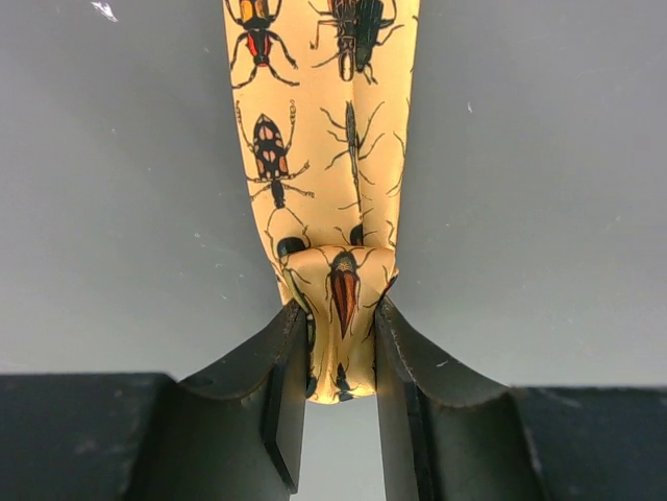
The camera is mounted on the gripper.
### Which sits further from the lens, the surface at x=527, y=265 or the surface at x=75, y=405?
the surface at x=527, y=265

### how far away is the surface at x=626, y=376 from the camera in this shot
around 166 mm

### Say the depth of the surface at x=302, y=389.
around 114 mm

